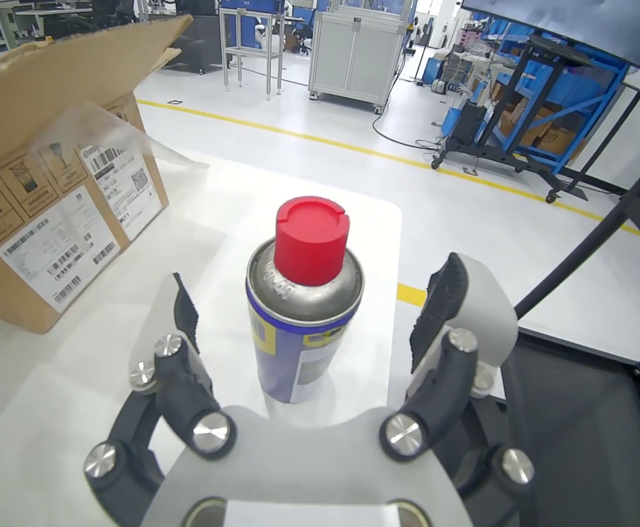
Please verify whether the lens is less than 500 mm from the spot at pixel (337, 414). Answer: yes
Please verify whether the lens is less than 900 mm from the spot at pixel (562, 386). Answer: yes
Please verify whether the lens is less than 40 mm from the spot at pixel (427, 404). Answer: no
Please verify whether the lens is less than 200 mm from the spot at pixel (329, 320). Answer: yes
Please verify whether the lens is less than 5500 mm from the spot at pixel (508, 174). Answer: yes
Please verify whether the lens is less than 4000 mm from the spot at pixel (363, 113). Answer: yes
